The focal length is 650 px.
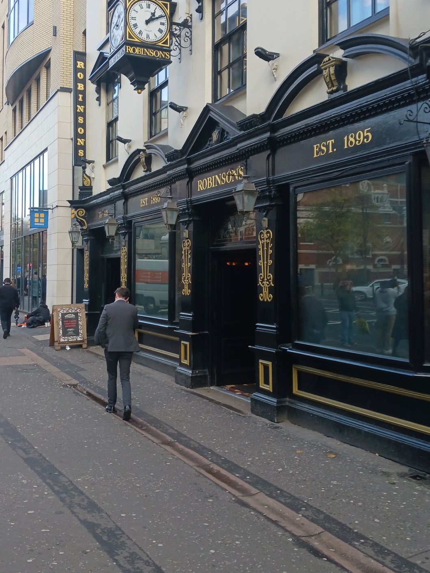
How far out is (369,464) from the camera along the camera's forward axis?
6819 millimetres

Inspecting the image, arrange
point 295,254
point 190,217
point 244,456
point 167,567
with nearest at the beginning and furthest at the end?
point 167,567 < point 244,456 < point 295,254 < point 190,217

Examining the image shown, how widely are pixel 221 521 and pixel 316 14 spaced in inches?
246

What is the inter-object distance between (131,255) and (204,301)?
3.91 meters

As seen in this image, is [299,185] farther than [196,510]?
Yes

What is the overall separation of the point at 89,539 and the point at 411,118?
4.87m

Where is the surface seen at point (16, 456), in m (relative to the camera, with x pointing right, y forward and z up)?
(-2.15, 7.01, -1.83)

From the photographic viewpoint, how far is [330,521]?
213 inches

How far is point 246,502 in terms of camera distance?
19.3 ft

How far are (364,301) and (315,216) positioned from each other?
1380 millimetres

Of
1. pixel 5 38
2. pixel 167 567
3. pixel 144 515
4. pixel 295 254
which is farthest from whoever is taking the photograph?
pixel 5 38

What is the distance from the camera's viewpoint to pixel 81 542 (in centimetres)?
486

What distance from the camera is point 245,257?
11502 mm

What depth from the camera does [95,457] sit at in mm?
7039

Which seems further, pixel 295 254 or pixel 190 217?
pixel 190 217

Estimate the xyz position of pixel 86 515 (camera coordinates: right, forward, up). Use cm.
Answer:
(-106, 539, -189)

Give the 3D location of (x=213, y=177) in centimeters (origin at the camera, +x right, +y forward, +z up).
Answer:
(-2, 1063, 180)

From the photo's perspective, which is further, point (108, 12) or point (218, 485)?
point (108, 12)

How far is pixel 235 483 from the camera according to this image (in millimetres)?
6351

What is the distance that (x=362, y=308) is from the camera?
24.5 ft

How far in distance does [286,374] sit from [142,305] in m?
6.18

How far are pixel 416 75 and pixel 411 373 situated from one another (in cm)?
295

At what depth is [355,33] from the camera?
291 inches
